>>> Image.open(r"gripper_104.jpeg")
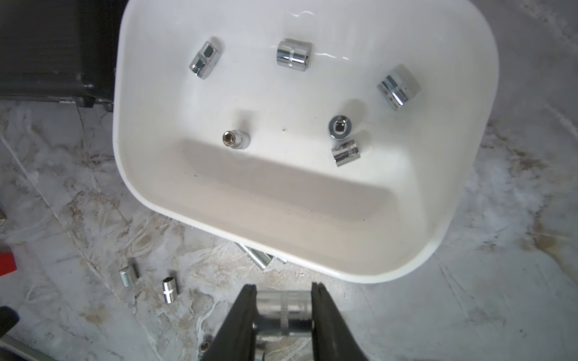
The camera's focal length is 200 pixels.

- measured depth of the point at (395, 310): 19.4 cm.
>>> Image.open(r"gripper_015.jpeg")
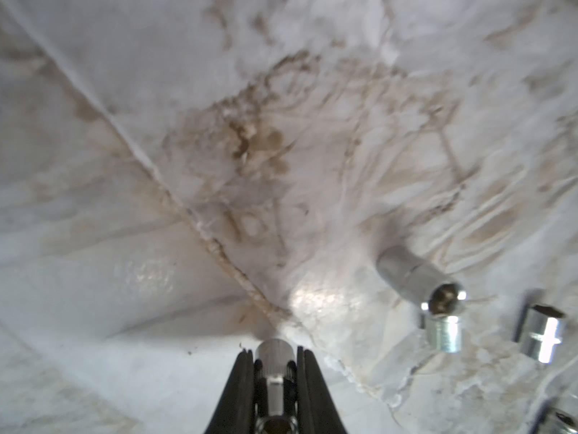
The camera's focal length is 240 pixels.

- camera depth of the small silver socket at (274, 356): 8.7 cm.
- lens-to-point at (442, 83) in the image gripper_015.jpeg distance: 9.7 cm.
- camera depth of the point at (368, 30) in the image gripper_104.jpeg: 14.1 cm.
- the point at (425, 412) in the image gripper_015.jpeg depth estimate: 14.1 cm.
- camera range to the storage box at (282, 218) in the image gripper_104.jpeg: 18.5 cm.
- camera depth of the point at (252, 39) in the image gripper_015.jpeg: 8.1 cm.
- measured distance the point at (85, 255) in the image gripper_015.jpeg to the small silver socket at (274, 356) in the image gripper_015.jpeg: 7.8 cm.
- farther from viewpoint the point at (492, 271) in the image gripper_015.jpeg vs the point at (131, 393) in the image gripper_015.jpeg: The point at (492, 271) in the image gripper_015.jpeg.
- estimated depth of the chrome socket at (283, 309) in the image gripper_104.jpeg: 8.4 cm.
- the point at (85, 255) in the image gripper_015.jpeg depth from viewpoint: 8.5 cm.
